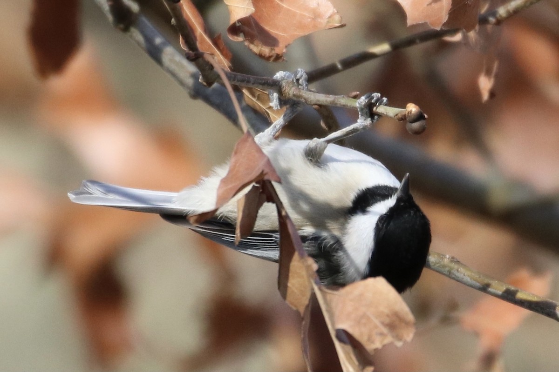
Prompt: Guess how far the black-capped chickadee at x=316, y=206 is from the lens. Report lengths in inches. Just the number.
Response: 11.5

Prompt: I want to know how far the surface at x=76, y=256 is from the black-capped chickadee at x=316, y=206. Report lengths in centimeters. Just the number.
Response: 10.9

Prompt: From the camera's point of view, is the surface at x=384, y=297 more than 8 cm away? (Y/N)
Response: Y

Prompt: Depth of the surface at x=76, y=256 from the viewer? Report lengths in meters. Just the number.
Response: 0.345

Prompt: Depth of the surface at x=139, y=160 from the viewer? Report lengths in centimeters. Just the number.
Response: 36.1

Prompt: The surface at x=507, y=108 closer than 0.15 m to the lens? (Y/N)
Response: N

